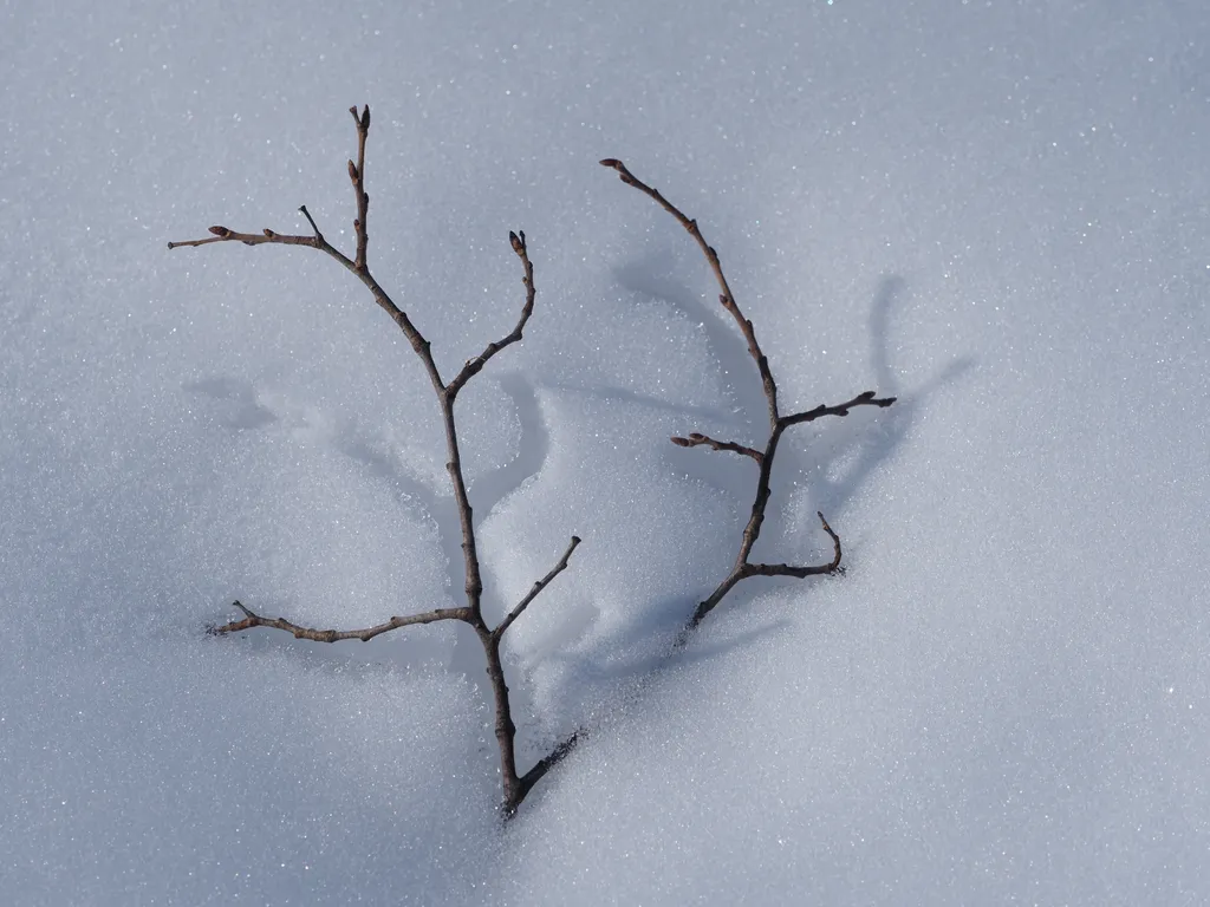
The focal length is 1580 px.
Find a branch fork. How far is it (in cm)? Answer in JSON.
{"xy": [454, 469], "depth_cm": 48.2}
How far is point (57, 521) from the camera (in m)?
0.511
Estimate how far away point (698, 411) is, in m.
0.527
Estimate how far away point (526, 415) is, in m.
0.529
